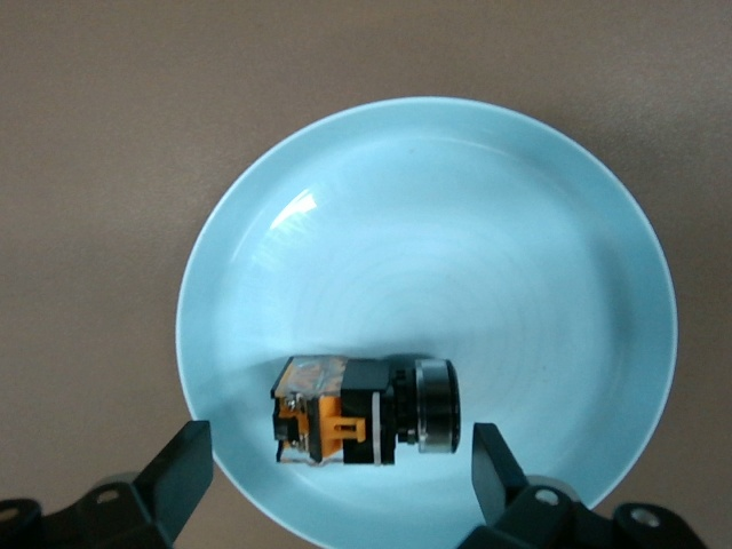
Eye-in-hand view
Quick one: depth of the orange switch at (366, 412)? Round it. Answer: The z-distance from the camera to the orange switch at (366, 412) is 0.15 m.
What's the z-distance of the light blue plate at (459, 230) from the camera? Round it. Answer: The light blue plate at (459, 230) appears at a camera distance of 0.17 m.
What's the camera depth reading for the spot at (71, 455)? Round it. Answer: The depth of the spot at (71, 455) is 0.21 m.
What's the distance to the spot at (313, 200) from the camera position? Round it. Answer: From where the picture was taken, the spot at (313, 200) is about 0.17 m away.
Find the distance between the spot at (287, 487) and the camera. Round it. Answer: Relative to the camera, the spot at (287, 487) sits at a depth of 0.19 m.
Camera-wise, the spot at (144, 472) or the spot at (554, 351), which is closer? Answer: For the spot at (144, 472) versus the spot at (554, 351), closer to the camera is the spot at (144, 472).
What distance separates the spot at (460, 94) from the camera? Round it. Answer: The spot at (460, 94) has a depth from the camera of 0.17 m.
What's the depth of the spot at (252, 302) in this frame? Round it. Answer: The spot at (252, 302) is at a depth of 0.18 m.
